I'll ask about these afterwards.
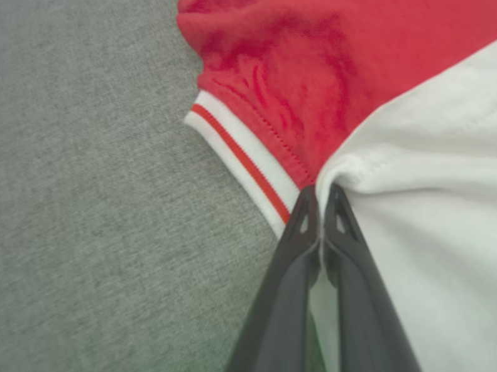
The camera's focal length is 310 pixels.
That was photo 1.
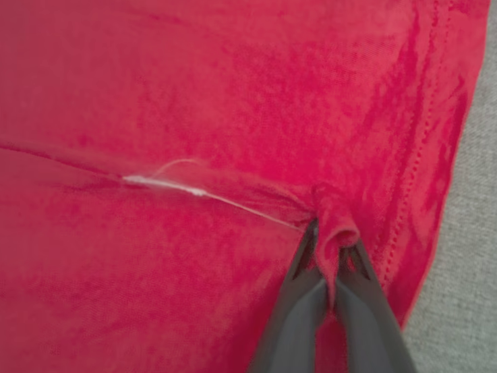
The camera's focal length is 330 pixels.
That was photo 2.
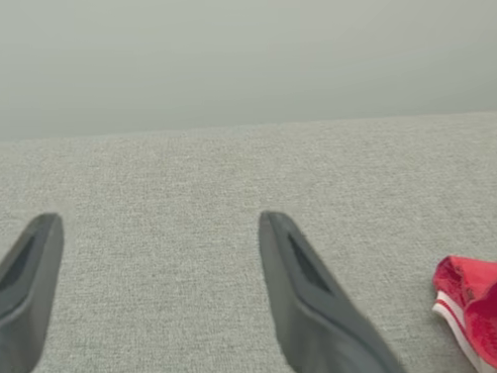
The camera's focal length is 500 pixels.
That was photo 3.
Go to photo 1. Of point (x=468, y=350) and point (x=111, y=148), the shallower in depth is point (x=468, y=350).
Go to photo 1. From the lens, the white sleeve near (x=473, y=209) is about 8.1 centimetres away.
